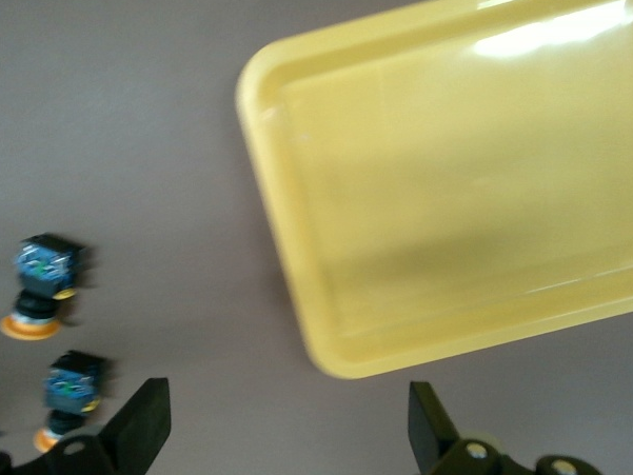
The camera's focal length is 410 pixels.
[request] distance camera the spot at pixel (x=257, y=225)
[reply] 33.3 centimeters.
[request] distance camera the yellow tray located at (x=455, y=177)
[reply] 32.8 centimeters.
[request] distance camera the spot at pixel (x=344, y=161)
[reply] 32.3 centimeters.
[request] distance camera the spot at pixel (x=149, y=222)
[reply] 33.1 centimeters.
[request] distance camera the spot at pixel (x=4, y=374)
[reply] 36.4 centimeters.
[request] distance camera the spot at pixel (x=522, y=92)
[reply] 31.3 centimeters.
